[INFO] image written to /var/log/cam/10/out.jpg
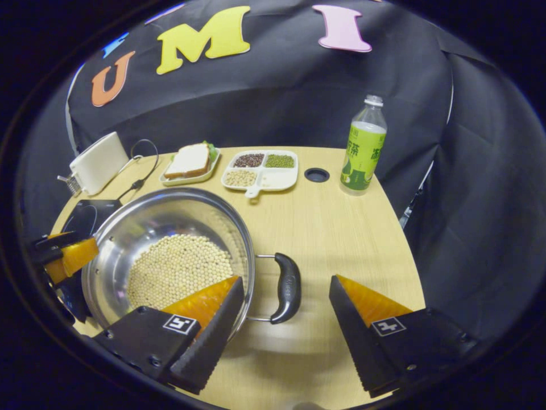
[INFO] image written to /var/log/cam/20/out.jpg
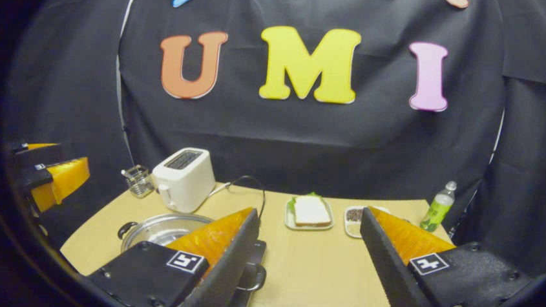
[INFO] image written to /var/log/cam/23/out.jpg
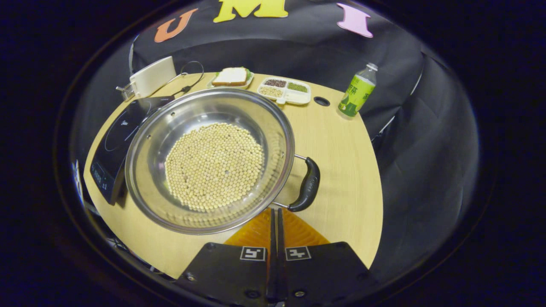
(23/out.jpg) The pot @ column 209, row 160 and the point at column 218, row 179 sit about 4.4cm from each other.
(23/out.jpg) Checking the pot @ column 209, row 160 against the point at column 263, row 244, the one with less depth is the point at column 263, row 244.
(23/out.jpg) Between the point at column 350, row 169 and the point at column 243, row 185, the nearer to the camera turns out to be the point at column 243, row 185.
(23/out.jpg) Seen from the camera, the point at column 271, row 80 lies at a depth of 42.6cm.
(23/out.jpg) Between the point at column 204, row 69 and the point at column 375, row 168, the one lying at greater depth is the point at column 204, row 69.
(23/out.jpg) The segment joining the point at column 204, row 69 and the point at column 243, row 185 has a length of 72.8cm.
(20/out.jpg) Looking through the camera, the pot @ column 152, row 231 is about 39.9cm away.
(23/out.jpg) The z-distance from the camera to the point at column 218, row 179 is 21.1cm.
